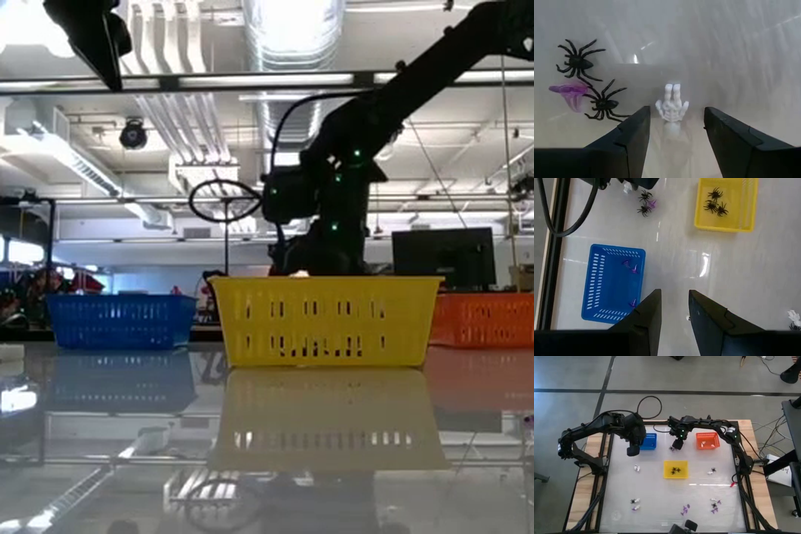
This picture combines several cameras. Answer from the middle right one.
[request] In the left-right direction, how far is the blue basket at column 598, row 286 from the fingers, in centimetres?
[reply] Roughly 15.2 cm left for the blue basket at column 598, row 286.
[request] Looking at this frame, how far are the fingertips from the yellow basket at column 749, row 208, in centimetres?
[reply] approx 30.1 cm
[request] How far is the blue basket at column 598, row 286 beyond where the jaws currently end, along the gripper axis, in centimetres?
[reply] The blue basket at column 598, row 286 is 22.5 cm ahead.
